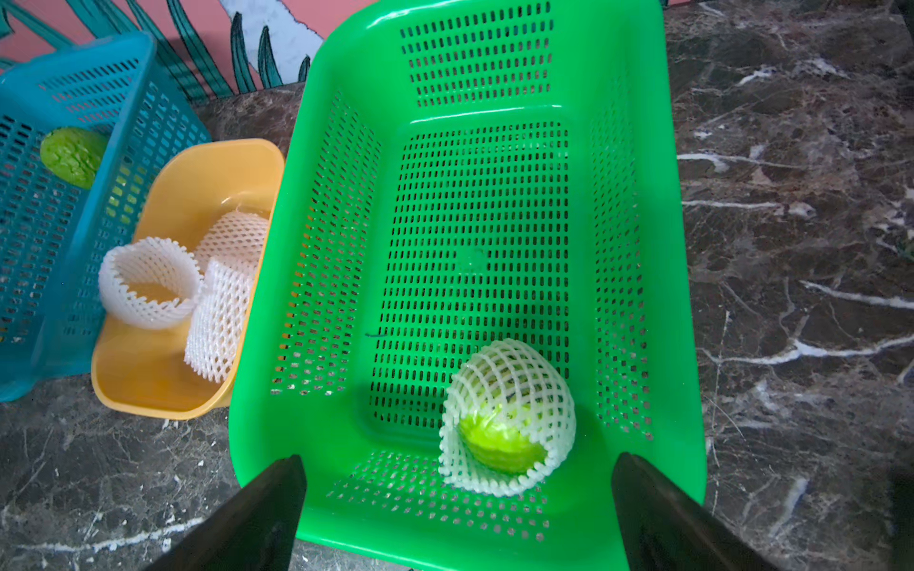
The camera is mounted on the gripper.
In the wrist view, how should the gripper be shifted to sit in line with the green basket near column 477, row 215? Needs 2.1 centimeters to the right and 1.3 centimeters up to point at the green basket.
Forward distance along the gripper's axis, fingertips to the green basket? That'd be 24.3 centimeters.
